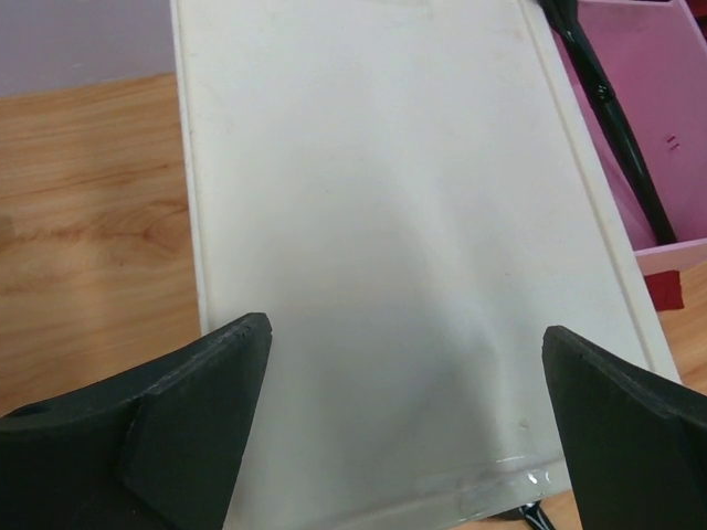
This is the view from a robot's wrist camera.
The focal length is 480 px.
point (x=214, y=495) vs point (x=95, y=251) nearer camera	Point (x=214, y=495)
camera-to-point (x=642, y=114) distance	11.4 inches
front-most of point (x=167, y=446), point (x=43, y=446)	Point (x=43, y=446)
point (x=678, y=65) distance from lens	10.3 inches
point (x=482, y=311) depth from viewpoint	6.7 inches
